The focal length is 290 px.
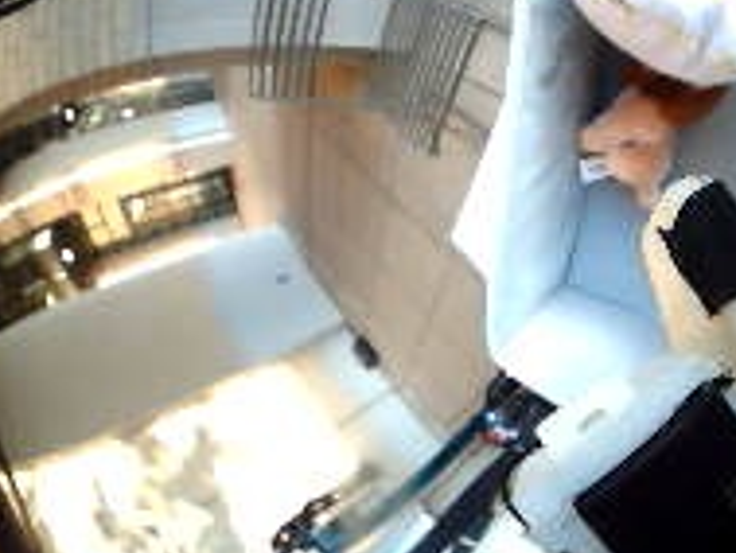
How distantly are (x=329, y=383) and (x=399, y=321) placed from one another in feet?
4.10

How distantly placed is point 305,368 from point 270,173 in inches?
107.12

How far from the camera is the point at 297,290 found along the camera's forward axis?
153.49 inches

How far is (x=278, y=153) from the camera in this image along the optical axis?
3.65 m

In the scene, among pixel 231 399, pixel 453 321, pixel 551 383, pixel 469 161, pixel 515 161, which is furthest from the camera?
pixel 231 399

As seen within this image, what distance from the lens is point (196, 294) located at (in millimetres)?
3659

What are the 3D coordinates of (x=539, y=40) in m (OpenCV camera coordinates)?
(0.090, -0.134, 0.114)

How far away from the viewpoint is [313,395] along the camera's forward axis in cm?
312.1

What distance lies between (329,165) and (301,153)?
2.166ft

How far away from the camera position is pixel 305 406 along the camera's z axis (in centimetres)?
303.8

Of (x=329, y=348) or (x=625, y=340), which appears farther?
(x=329, y=348)

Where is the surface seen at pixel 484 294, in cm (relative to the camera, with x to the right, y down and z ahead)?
(61.1, 11.0, 151.8)

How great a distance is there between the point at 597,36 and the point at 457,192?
4.282ft

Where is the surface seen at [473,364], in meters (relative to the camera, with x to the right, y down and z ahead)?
(0.656, 0.599, 1.876)

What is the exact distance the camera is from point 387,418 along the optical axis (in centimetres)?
303.3

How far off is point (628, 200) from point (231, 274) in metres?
4.24

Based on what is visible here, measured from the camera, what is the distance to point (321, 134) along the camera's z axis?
96.91 inches

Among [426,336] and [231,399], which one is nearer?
[426,336]

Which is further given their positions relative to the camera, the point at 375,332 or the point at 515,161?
the point at 375,332

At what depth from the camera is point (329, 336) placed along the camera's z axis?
11.651 feet

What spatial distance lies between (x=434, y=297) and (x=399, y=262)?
369mm

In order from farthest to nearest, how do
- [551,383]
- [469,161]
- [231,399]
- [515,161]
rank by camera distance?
[231,399]
[469,161]
[551,383]
[515,161]

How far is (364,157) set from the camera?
200.5cm
